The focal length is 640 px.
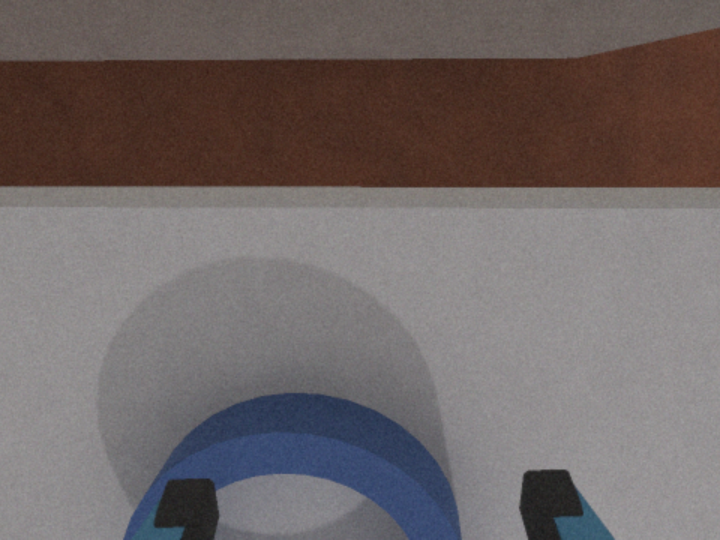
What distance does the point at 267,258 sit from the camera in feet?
0.613

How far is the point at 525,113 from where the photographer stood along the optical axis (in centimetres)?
87.6

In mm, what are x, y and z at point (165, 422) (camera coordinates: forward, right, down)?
(203, -60, 47)

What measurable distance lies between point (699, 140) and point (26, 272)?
2.952ft

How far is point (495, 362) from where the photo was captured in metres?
0.191

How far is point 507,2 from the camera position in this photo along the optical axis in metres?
0.337

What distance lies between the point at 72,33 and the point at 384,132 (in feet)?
1.517

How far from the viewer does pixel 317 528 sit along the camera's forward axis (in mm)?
210

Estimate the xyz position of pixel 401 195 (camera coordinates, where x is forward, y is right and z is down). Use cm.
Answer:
(18.9, 1.2, -2.2)

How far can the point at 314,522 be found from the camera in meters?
0.209

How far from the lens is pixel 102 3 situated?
34.6 cm

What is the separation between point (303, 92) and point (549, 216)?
757mm

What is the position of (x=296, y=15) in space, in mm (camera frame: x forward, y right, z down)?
(396, -39, -156)

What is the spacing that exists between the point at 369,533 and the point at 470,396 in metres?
0.058

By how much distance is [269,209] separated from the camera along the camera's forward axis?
18.3 centimetres

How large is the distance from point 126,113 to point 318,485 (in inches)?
32.42

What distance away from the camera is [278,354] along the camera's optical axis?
0.195 m

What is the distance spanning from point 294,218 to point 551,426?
0.328 ft
